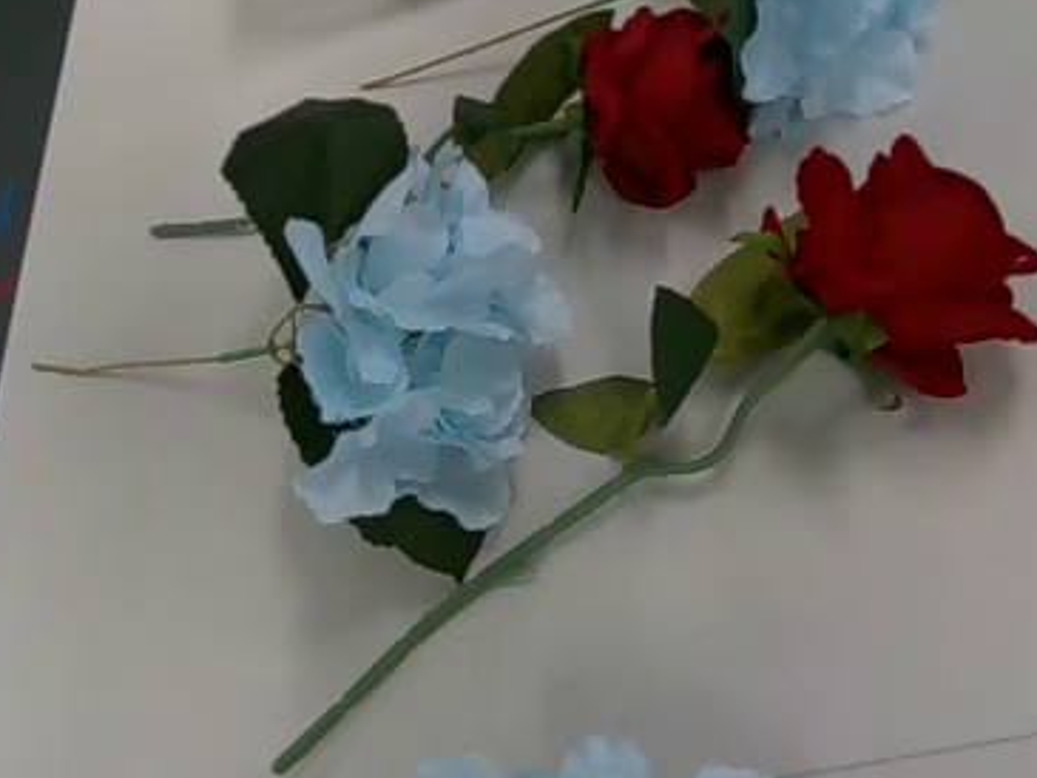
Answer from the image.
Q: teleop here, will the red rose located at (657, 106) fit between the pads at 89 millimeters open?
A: yes
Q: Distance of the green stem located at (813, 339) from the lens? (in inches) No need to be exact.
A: around 15 inches
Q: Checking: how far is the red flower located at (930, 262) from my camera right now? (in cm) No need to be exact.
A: around 34 centimeters
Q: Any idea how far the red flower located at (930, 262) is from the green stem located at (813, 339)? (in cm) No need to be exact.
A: around 6 centimeters
